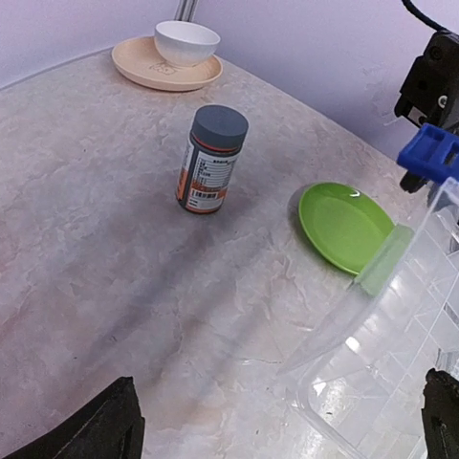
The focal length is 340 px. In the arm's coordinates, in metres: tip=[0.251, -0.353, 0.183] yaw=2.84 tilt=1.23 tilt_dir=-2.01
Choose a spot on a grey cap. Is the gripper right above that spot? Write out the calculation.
Grey cap: at (220, 125)
Going straight down, the gripper lands at: (197, 445)
Error right in the image ≈ -0.030 m, ignoring height (the point only appears right of the landing spot because of the viewpoint)
Error up in the image ≈ 0.239 m
Image right, in the arm's axes = (cos(yaw), sin(yaw)) = (cos(2.84), sin(2.84)) = (-0.955, 0.297)
Image up, in the arm's axes = (-sin(yaw), cos(yaw)) = (-0.297, -0.955)
Move = error right × image right + error up × image up = -0.030 × (-0.955, 0.297) + 0.239 × (-0.297, -0.955) = (-0.042, -0.237) m
Goal = tip + move = (0.251, -0.353) + (-0.042, -0.237) = (0.209, -0.590) m
Distance to move = √((-0.042)² + (-0.237)²) = 0.241 m
Lined up (within 0.02 m)? 0.241 ≥ 0.02, so no
